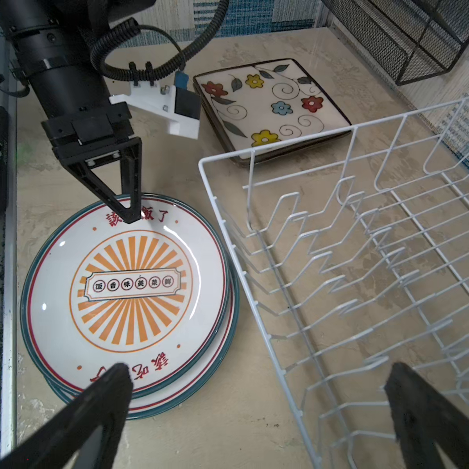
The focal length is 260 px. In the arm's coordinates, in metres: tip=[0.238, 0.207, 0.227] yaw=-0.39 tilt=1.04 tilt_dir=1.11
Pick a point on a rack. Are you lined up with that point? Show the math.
Rack: pixel (455, 262)
Going straight down, the gripper lands at: (230, 402)
Gap right in the picture ~ 0.316 m
Gap up in the picture ~ 0.161 m
Picture right, in the arm's axes = (cos(yaw), sin(yaw)) = (cos(-0.39), sin(-0.39)) = (0.925, -0.380)
Picture up, in the arm's axes = (-sin(yaw), cos(yaw)) = (0.380, 0.925)
Move = gap right * picture right + gap up * picture up = 0.316 * (0.925, -0.380) + 0.161 * (0.380, 0.925) = (0.353, 0.029) m
New position = tip + move = (0.238, 0.207) + (0.353, 0.029) = (0.591, 0.236) m
Length of the move = sqrt(0.353**2 + 0.029**2) = 0.354 m
Lined up (within 0.02 m)? 0.354 >= 0.02, so no
